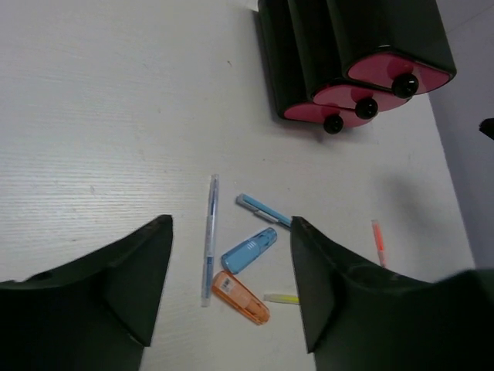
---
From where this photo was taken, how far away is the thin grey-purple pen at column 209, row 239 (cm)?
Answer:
35.3
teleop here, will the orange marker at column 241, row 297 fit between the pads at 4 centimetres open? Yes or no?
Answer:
yes
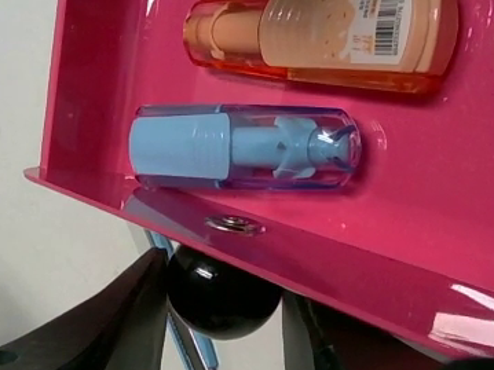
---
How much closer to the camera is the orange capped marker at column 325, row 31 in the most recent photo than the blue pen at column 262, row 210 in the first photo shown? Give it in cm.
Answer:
26.1
